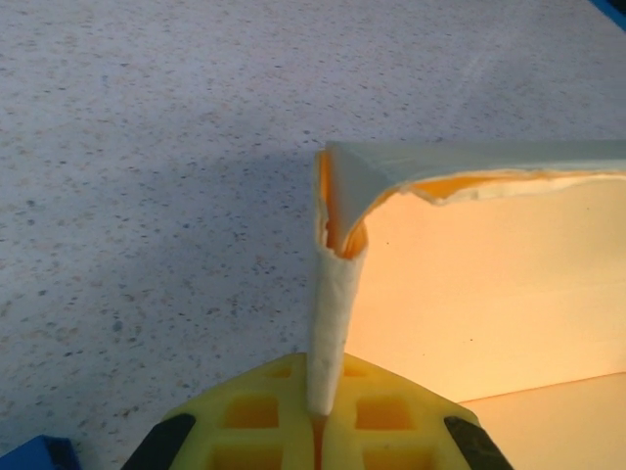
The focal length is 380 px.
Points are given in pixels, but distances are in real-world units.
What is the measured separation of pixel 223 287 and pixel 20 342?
0.092 m

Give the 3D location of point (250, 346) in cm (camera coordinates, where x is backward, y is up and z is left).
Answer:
(-19.0, -5.6, 3.1)

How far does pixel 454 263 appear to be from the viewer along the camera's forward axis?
0.111 meters

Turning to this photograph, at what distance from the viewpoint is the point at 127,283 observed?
191mm

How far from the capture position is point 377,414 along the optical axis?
0.232 ft

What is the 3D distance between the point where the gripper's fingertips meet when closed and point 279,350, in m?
0.103

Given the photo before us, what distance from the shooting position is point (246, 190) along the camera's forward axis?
23.5cm

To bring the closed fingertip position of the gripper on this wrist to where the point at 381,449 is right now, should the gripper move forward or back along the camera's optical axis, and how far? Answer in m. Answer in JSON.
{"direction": "back", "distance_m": 0.036}

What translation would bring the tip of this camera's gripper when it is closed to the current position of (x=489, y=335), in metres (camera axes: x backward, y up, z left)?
(-0.032, 0.001, -0.057)

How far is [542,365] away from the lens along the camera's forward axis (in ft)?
0.451

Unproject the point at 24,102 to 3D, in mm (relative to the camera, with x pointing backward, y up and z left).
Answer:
(-229, 80, 175)

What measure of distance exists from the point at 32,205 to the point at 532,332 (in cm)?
23.8

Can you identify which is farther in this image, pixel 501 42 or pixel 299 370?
pixel 501 42

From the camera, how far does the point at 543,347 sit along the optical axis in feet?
0.435

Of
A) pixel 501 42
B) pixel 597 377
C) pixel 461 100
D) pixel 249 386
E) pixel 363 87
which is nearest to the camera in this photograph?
pixel 249 386

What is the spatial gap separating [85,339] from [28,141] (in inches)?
4.92

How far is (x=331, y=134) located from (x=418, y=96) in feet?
0.327

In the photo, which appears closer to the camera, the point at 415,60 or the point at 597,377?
the point at 597,377

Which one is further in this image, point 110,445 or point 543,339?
point 110,445

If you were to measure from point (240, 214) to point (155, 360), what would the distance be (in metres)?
0.091

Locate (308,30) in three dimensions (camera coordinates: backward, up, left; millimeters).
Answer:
(-333, 179, 4)

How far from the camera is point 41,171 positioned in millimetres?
209

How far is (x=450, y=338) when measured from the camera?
0.404 ft

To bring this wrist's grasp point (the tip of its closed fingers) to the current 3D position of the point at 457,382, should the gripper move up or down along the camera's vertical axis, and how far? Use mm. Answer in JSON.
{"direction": "down", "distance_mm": 18}

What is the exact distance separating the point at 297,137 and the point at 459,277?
181 millimetres

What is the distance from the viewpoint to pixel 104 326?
0.585 feet

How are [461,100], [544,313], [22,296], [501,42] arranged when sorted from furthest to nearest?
[501,42] > [461,100] > [22,296] > [544,313]
